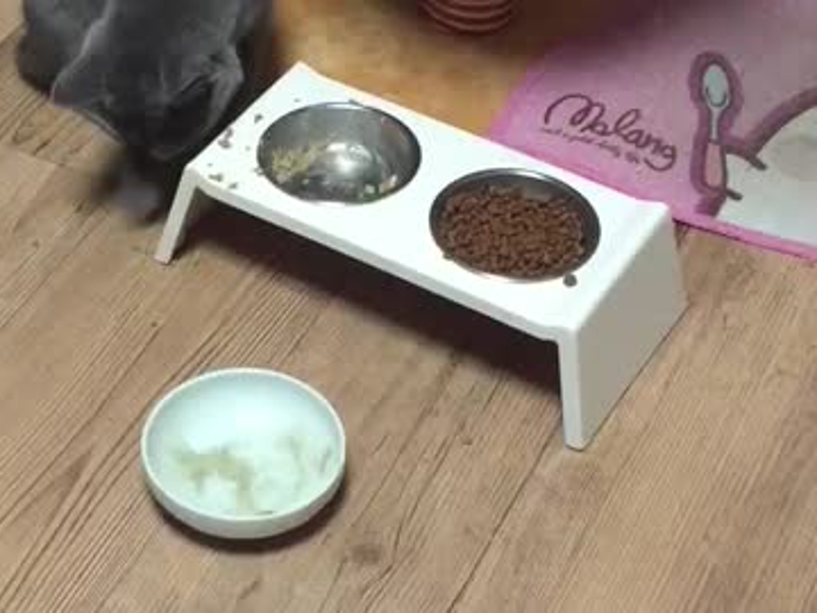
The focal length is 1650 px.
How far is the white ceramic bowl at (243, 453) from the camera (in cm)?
132.5
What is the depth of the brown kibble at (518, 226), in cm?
139.6
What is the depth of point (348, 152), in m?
1.492
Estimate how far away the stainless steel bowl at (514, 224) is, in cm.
143.7
